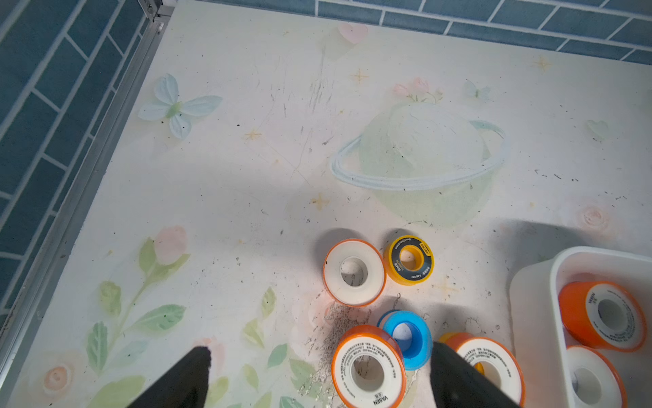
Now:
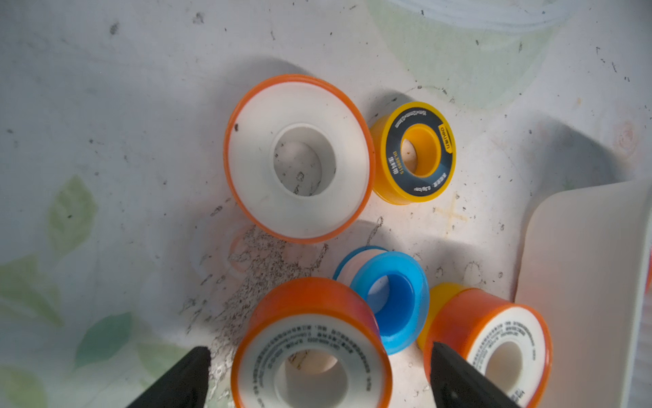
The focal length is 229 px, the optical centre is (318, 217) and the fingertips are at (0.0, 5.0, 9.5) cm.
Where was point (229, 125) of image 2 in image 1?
[324, 262]
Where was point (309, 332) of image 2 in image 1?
[363, 346]
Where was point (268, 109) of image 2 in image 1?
[337, 253]
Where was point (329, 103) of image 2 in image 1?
[361, 246]
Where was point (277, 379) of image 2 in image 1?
[351, 371]
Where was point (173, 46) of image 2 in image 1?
[299, 233]
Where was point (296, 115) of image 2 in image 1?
[348, 253]
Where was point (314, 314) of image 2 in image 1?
[363, 337]
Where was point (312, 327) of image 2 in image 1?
[364, 343]
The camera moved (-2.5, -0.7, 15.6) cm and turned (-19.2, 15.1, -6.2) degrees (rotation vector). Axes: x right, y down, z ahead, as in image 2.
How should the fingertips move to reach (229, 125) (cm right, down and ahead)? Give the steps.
In image 1: (324, 262)
Lens distortion: small, but non-square pixels can throw off triangulation
Depth ~ 9.5 cm
Right of the camera ~ -3.7 cm
Down from the camera ~ -3.6 cm
From the fingertips = (right, down, depth) - fingertips = (-3.7, -3.6, 9.5) - (0.0, 5.0, 9.5) = (-3.7, -8.6, 0.0) cm
Would closing now pinch that exact spot? no
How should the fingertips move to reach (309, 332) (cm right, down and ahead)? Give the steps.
In image 1: (363, 346)
Lens distortion: small, but non-square pixels can throw off triangulation
Depth ~ 9.5 cm
Right of the camera ~ -0.4 cm
Down from the camera ~ 4.4 cm
From the fingertips = (right, down, depth) - fingertips = (-0.4, 4.4, 9.5) - (0.0, 5.0, 9.5) = (-0.4, -0.6, 0.0) cm
Would closing now pinch that exact spot? yes
